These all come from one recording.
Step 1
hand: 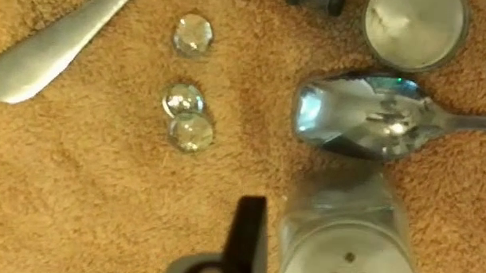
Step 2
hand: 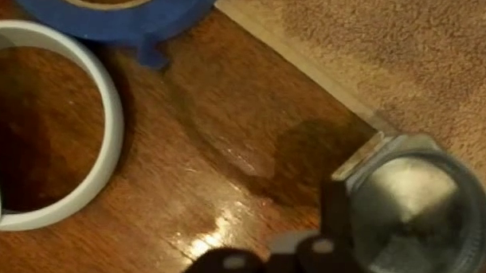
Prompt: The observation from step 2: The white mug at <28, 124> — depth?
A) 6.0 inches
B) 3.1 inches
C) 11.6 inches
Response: C

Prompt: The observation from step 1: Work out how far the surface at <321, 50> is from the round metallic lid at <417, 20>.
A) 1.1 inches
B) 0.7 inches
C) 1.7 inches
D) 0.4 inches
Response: C

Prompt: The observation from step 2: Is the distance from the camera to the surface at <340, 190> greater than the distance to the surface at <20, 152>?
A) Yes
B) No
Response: B

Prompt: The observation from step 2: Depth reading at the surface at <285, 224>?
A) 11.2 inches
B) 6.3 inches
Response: A

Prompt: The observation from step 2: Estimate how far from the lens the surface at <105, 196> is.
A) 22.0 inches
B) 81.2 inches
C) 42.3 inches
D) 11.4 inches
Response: D

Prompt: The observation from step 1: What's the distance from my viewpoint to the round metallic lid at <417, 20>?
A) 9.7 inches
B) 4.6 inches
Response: A

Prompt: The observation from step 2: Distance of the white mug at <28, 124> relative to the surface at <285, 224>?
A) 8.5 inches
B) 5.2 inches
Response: B

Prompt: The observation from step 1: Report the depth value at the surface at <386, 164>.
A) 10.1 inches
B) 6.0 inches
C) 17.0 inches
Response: A

